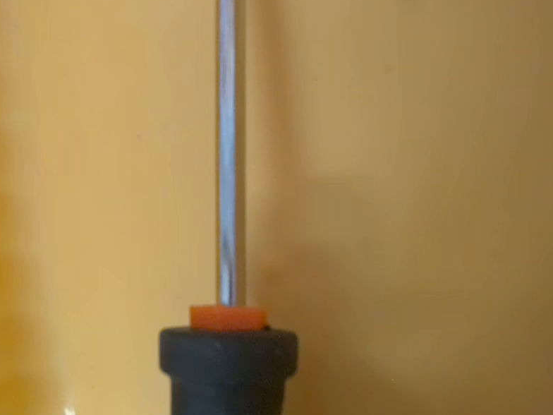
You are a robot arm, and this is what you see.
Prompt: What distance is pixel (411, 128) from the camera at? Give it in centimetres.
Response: 9.9

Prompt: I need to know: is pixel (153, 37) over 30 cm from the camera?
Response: No

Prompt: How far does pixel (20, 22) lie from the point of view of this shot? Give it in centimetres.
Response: 12.5

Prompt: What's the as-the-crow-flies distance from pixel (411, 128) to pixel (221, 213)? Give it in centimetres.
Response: 4.0

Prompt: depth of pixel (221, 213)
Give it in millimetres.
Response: 101

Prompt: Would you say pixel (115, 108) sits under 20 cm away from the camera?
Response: Yes

